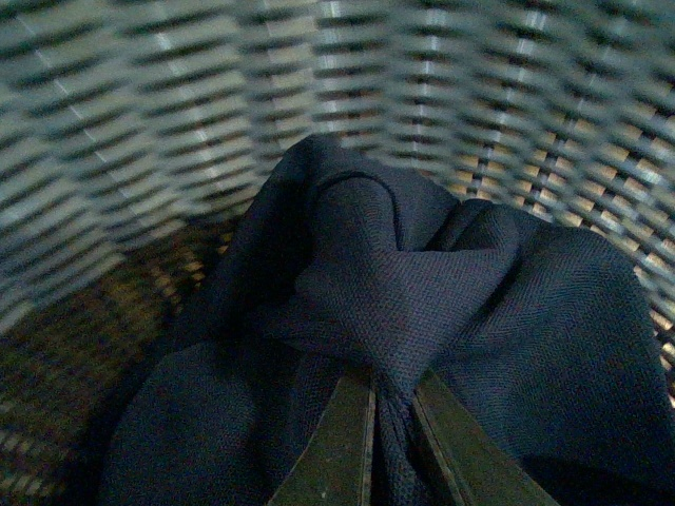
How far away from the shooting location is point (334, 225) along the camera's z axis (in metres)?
0.096

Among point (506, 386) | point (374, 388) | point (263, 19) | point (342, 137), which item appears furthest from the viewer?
point (342, 137)

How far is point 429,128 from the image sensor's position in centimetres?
19.5

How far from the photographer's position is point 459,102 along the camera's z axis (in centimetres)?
18.2

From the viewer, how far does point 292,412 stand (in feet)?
0.311

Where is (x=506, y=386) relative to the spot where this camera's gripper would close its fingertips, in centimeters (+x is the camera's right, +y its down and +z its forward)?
(3.4, 0.9, 0.3)

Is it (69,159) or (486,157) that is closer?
(69,159)

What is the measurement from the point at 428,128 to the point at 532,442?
13.9cm

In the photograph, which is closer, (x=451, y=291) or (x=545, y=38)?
(x=451, y=291)

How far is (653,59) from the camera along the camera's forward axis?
0.467 ft

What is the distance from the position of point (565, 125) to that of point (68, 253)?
21.0cm

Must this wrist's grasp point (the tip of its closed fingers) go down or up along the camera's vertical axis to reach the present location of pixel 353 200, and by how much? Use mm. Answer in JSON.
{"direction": "up", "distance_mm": 35}

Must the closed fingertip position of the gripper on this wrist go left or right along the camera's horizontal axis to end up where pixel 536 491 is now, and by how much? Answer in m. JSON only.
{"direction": "right", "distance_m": 0.021}

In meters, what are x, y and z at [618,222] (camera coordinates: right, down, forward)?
(0.129, -0.016, 0.191)

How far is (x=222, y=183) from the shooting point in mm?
186

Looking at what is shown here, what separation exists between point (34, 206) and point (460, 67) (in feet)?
0.549

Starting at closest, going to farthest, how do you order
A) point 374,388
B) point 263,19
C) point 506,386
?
point 374,388 < point 506,386 < point 263,19

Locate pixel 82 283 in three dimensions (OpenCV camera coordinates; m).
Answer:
(-0.108, 0.011, 0.177)

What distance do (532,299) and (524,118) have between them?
0.111 metres

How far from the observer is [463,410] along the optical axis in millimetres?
74

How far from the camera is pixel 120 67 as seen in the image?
0.437 ft

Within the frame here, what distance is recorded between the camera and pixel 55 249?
0.519ft

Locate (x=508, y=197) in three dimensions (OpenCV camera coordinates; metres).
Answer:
(0.087, -0.031, 0.212)

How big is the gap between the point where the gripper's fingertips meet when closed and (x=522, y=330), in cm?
3.8

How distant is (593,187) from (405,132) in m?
0.088

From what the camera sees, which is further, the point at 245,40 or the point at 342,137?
the point at 342,137

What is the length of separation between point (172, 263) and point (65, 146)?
0.240ft
